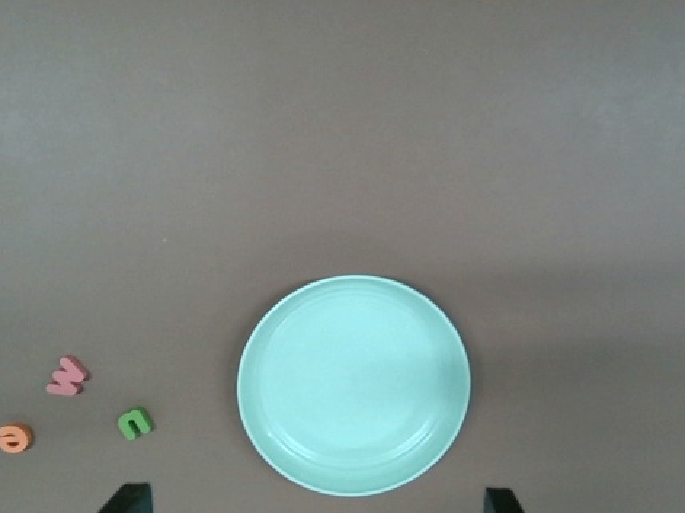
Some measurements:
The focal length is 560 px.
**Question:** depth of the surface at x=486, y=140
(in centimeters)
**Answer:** Depth: 47.5 centimeters.

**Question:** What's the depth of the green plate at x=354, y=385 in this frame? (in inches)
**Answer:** Its depth is about 19.5 inches.

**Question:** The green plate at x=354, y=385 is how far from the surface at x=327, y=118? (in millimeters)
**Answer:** The distance is about 230 millimeters.

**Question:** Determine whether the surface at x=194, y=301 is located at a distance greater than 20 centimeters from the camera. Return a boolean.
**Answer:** True

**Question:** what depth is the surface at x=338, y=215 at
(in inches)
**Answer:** Roughly 18.9 inches.

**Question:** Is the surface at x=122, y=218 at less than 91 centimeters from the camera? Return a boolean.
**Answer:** True

